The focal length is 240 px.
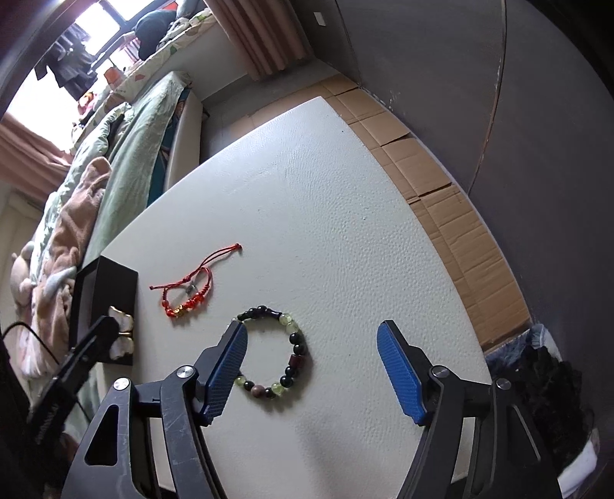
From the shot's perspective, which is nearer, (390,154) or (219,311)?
(219,311)

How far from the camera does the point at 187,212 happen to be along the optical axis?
0.759 feet

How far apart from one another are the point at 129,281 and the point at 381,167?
0.948 feet

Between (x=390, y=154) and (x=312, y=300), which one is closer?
(x=312, y=300)

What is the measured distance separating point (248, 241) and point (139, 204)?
47.7 cm

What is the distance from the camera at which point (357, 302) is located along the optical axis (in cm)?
14.0

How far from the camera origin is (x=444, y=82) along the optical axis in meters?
0.373

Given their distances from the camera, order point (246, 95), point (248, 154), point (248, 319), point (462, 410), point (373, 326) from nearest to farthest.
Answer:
point (462, 410) < point (373, 326) < point (248, 319) < point (248, 154) < point (246, 95)

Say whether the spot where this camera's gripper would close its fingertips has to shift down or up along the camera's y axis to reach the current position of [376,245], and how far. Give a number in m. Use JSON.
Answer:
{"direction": "up", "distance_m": 0.049}

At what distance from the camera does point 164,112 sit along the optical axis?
2.261ft

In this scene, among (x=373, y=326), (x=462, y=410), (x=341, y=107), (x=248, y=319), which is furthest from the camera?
(x=341, y=107)

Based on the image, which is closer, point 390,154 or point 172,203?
point 172,203

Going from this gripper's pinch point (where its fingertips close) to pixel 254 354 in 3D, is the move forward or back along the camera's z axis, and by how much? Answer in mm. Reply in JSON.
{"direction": "forward", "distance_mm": 23}

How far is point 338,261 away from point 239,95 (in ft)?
5.359

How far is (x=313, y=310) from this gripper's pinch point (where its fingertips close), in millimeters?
20

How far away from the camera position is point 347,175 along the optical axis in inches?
6.76

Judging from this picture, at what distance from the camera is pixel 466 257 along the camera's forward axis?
0.515m

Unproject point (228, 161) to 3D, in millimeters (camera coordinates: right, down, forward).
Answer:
(-93, -116, 237)

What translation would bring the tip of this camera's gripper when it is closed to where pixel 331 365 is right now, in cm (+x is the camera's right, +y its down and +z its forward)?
(1.1, 2.4, 0.3)

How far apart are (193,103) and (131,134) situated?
0.706 metres

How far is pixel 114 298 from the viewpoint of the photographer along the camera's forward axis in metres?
0.192

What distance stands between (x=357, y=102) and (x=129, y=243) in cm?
100.1

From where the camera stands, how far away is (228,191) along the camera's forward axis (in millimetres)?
216

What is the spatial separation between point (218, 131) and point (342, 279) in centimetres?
135.9

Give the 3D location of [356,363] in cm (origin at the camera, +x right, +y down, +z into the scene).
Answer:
(2.7, 5.7, 12.7)

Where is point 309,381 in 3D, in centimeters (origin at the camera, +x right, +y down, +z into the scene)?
(-0.1, 7.2, 13.3)

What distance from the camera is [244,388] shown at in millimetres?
140
